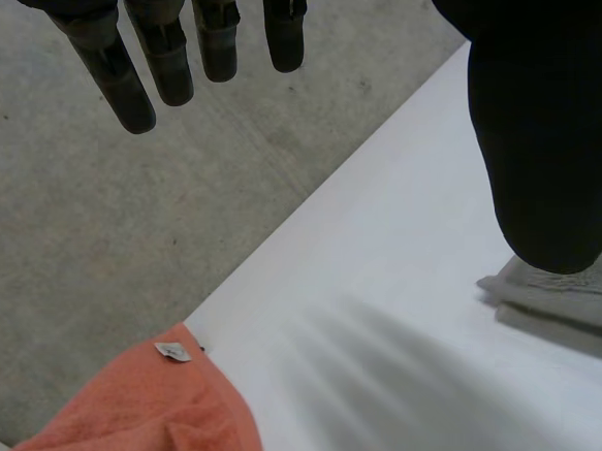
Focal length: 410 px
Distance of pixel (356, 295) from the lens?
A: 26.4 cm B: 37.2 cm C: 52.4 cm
B
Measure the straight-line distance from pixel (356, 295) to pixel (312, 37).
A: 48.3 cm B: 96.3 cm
A
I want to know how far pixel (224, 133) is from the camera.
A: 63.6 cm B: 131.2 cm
A
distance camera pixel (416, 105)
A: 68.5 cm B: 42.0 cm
A
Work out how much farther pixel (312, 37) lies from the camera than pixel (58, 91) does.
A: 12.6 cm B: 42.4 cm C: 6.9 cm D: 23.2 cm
A
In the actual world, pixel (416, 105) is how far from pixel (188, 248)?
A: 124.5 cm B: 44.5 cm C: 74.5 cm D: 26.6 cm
B
